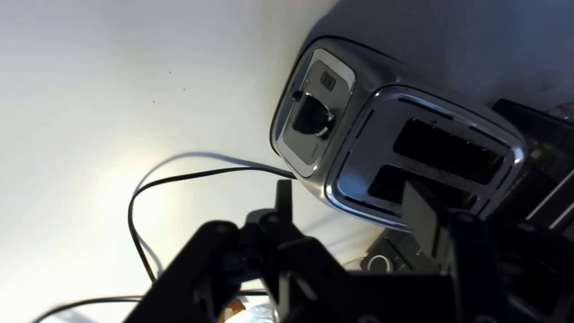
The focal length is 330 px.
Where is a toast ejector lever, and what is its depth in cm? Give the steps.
Pixel: (310, 116)
Edges: (297, 111), (332, 124)
Size in the image = √((332 − 297)² + (124 − 111)²) = 37 px
True size ≈ 3.7 cm
Depth = focal length × true size / size in the image = 330 × 3.7 / 37 = 33.0 cm
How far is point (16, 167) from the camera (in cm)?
42.1
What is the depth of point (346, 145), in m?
0.299
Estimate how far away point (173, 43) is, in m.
0.398
